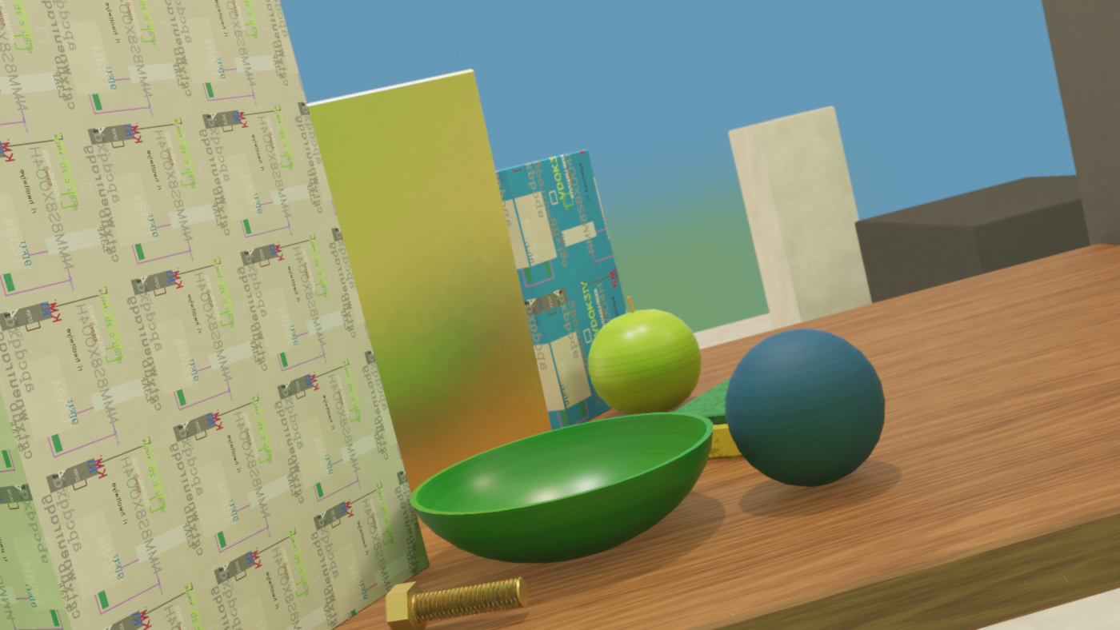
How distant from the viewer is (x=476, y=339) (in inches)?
28.63

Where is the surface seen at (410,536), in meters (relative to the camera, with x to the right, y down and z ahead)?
(-0.069, 0.103, 0.601)

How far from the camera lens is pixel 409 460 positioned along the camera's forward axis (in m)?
0.717

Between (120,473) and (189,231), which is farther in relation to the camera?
(189,231)

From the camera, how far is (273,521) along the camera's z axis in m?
0.532

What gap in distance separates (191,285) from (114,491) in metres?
0.089

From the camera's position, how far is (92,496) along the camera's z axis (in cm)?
46.2

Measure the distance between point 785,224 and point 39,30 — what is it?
2.497 meters

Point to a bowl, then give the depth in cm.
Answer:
(564, 475), 65.1 cm

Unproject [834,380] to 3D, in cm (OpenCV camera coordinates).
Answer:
(11.7, 2.8, 55.4)

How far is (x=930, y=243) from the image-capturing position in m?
2.274

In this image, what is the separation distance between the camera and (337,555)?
56.0cm

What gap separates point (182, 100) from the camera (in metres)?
0.524

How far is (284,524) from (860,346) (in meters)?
0.471

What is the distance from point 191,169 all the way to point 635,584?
0.243 metres

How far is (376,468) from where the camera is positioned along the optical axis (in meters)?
0.589

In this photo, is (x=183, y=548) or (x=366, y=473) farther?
(x=366, y=473)

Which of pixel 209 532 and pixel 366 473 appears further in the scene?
pixel 366 473
